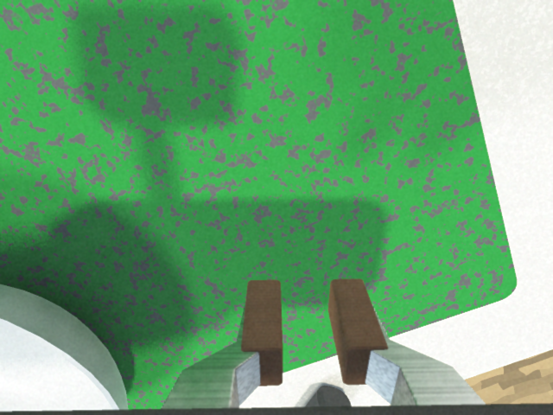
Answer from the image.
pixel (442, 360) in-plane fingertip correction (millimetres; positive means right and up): (+93, -97)
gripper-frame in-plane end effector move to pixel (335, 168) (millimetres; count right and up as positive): (+17, +28)
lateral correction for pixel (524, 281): right
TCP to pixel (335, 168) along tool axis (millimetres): 51
